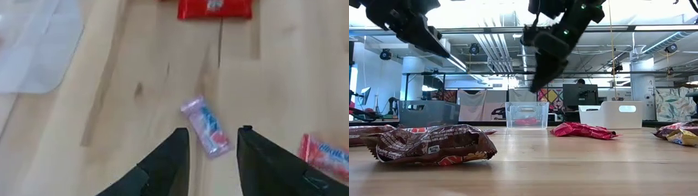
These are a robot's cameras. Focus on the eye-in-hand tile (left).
how much to nudge the hand left or right for the pink-red candy at (339, 160)
Tell me briefly. 4.5 inches right.
Figure out if the end effector must move up or down in its own image frame to point at the pink-red candy at (339, 160). Tell me briefly. Move down in the image.
how far is the hand from the pink candy at (205, 127) at the finger tips
Tell me briefly. 6.7 inches from the fingertips.
